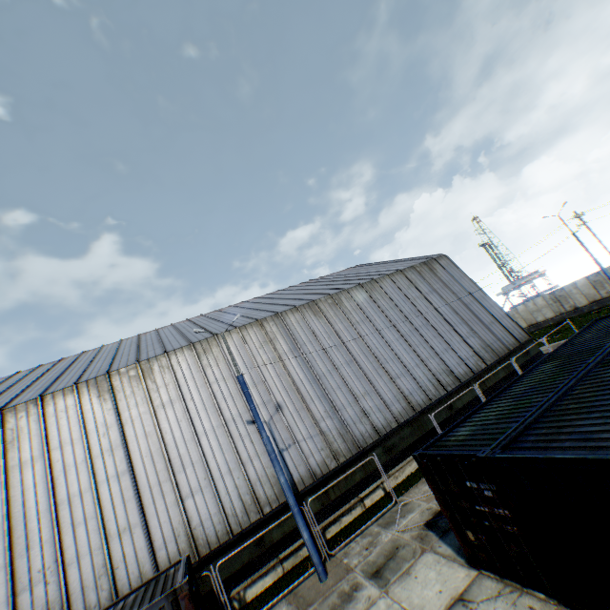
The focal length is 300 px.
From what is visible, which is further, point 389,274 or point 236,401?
point 389,274

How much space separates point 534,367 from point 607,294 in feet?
103

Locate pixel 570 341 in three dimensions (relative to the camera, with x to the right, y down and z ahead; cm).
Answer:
(1114, 154, 1280)

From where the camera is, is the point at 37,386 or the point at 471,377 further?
the point at 471,377

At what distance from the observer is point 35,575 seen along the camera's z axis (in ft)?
37.0

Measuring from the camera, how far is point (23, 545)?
1168cm

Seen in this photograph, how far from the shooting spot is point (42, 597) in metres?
11.0

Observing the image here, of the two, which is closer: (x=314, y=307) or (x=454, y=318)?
(x=314, y=307)

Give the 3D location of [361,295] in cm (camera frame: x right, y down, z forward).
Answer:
(427, -68, 2297)

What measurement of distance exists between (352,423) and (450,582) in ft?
30.1

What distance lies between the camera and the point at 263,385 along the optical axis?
682 inches

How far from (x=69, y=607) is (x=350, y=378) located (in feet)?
49.3

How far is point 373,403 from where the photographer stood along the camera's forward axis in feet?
59.0

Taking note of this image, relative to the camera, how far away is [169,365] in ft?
55.2

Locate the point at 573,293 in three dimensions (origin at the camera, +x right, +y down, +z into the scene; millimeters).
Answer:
(30707, -1364, 34906)

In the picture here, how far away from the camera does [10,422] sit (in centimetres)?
1392

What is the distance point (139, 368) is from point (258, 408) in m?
6.76

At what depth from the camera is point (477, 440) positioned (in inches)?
310

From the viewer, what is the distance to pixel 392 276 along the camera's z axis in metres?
24.9

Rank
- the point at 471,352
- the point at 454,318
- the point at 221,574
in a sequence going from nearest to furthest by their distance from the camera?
the point at 221,574 < the point at 471,352 < the point at 454,318

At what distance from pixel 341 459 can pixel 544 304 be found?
119 feet

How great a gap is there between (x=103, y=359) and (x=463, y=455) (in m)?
21.4

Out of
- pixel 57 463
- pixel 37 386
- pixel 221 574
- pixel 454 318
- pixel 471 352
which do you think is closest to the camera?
pixel 221 574
